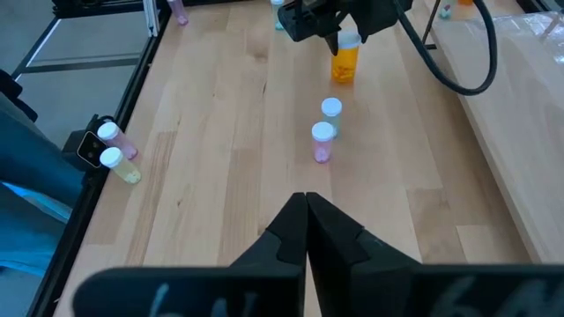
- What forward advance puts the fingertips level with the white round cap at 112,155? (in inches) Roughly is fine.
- 10 in
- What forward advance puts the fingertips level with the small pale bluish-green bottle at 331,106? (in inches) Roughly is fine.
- 11 in
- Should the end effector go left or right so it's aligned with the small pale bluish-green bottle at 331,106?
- right
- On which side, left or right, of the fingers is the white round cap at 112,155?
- left
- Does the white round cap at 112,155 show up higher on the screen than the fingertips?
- yes
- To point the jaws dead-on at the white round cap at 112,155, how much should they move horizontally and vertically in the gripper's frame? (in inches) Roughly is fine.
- left 9 in, down 3 in
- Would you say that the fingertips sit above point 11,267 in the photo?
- yes
